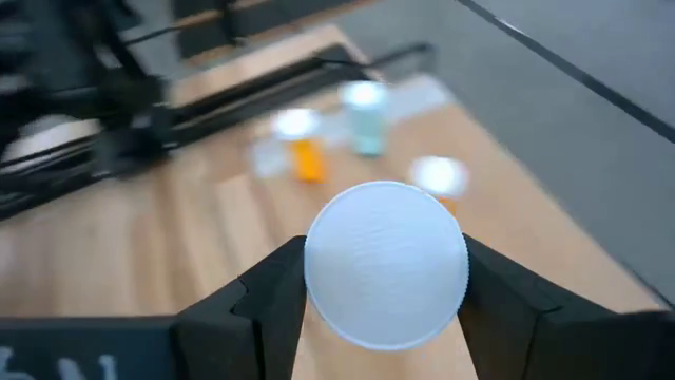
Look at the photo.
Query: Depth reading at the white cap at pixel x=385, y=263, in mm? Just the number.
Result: 92
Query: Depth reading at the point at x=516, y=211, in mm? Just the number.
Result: 250
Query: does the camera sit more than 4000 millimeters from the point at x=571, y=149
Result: Nope
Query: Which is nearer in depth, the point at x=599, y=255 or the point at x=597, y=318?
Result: point at x=597, y=318
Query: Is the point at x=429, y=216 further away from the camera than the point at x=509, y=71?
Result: Nope
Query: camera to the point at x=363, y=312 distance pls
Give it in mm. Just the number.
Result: 90
